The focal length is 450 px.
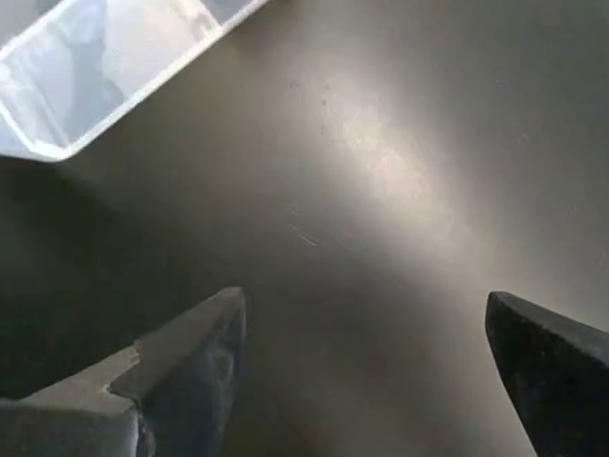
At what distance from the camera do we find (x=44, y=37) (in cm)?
15.9

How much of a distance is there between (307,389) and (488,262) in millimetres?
105

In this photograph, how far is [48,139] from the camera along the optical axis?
8.43 inches

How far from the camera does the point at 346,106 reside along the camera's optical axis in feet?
0.727

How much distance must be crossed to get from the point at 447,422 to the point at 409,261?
0.251ft

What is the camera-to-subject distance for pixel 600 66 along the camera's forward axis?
0.209 m

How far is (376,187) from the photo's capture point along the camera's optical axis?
0.709ft

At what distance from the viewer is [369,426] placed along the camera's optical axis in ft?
0.680

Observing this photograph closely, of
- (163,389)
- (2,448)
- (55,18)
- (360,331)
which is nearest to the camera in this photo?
(2,448)

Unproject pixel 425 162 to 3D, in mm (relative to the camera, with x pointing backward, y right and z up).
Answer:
(-214, 59, 32)

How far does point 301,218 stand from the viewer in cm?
21.9

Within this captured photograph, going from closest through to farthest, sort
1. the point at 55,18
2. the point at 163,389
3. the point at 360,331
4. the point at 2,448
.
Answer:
1. the point at 2,448
2. the point at 163,389
3. the point at 55,18
4. the point at 360,331

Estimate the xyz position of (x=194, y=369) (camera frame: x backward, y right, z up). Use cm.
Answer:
(-7.7, -1.9, -2.4)

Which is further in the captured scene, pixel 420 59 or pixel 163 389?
pixel 420 59

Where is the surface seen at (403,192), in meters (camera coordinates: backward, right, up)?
(-0.214, 0.048, 0.017)

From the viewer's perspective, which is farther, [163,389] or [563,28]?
[563,28]

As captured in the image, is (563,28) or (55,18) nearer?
(55,18)

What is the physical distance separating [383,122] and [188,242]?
4.47 inches

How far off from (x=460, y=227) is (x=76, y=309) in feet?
0.641

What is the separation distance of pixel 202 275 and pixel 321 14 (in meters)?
0.145

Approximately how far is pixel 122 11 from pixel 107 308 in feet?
0.451

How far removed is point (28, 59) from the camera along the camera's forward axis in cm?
16.3

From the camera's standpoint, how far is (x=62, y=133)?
217 mm
